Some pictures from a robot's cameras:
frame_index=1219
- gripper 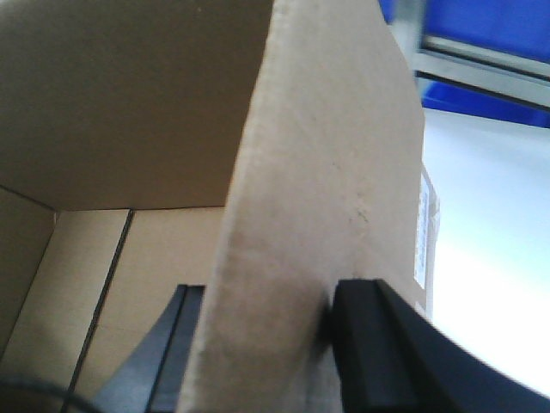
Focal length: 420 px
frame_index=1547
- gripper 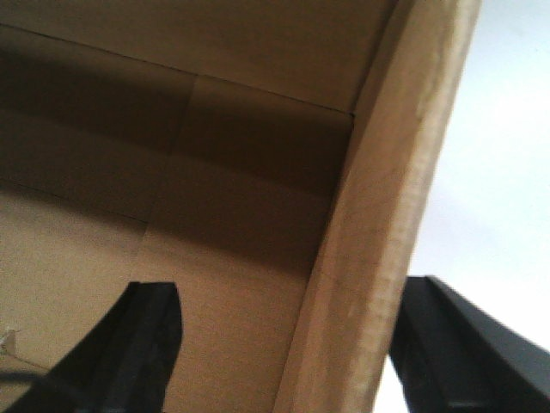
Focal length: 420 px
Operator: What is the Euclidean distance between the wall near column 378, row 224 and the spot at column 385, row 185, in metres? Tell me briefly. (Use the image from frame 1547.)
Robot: Straight line: 0.009 m.
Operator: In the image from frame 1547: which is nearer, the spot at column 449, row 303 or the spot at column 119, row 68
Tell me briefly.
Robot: The spot at column 449, row 303, it seems.
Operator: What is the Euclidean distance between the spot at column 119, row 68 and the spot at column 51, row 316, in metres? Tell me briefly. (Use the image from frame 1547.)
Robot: approx 0.205 m
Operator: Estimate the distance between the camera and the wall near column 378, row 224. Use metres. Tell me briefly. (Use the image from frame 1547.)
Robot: About 0.087 m.
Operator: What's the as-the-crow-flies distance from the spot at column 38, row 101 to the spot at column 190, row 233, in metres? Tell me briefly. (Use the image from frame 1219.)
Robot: Estimated: 0.167 m.
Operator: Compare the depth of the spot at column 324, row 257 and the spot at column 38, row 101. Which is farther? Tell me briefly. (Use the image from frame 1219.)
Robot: Probably the spot at column 38, row 101.
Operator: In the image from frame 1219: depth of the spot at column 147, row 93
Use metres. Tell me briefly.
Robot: About 0.250 m.
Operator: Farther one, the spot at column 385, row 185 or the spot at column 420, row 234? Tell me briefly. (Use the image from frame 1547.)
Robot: Farther: the spot at column 420, row 234
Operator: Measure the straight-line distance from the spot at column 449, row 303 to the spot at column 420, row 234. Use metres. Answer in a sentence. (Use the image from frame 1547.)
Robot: I get 0.220 m.
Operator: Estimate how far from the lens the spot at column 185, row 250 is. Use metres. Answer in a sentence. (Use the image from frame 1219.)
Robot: It's roughly 0.385 m from the lens.
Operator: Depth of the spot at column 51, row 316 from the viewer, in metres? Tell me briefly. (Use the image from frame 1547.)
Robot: Around 0.321 m.
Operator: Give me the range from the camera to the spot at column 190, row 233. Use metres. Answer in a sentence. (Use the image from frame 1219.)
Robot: Its depth is about 0.390 m.
